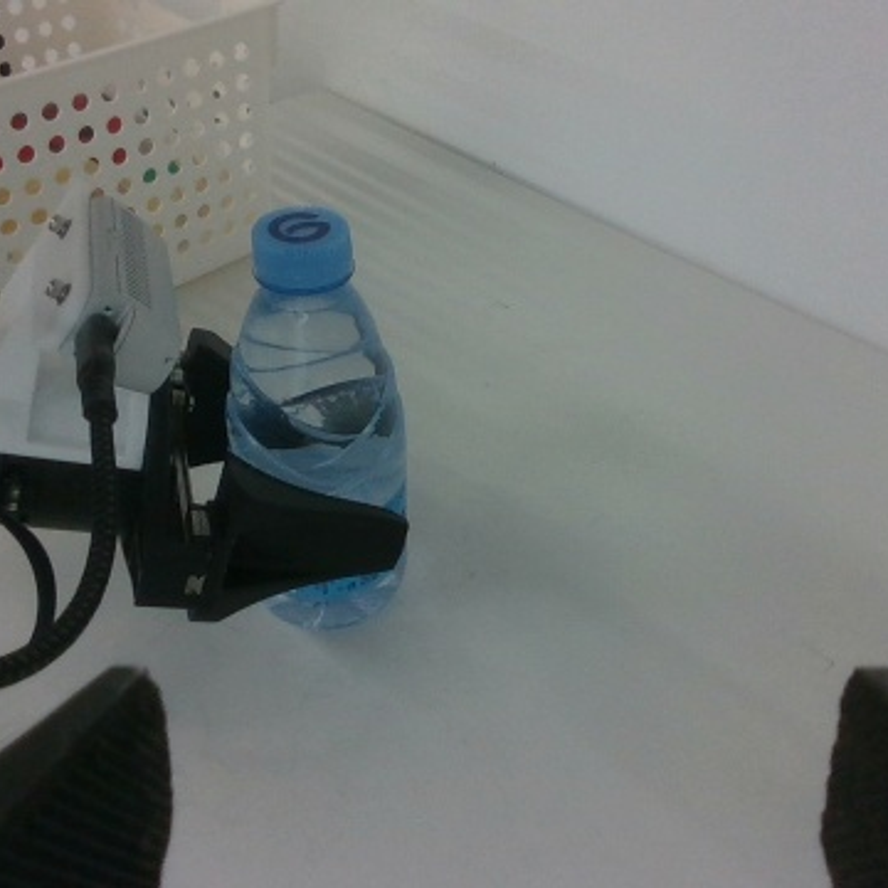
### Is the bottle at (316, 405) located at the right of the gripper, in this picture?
no

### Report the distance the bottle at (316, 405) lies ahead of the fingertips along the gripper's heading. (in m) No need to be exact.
roughly 0.25 meters

